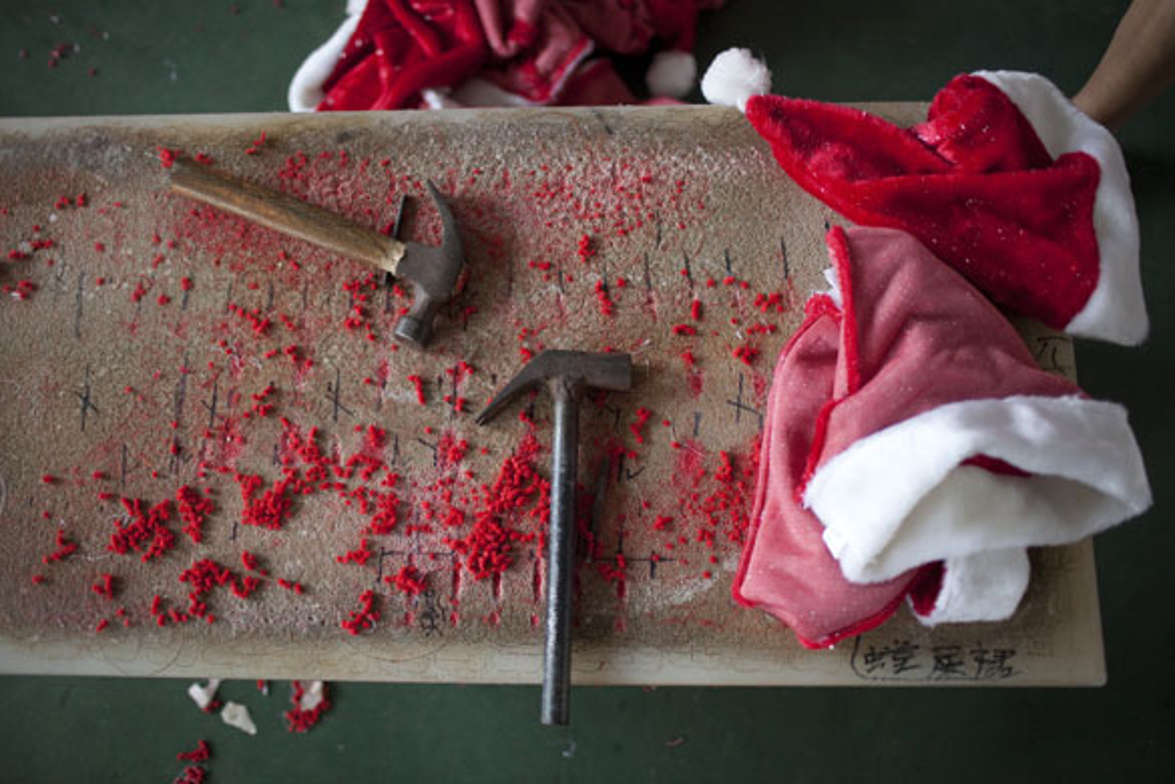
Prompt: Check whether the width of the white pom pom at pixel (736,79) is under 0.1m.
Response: Yes.

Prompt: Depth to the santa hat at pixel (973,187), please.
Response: 0.672m.

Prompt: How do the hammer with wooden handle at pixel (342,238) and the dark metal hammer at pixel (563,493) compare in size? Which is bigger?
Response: The dark metal hammer.

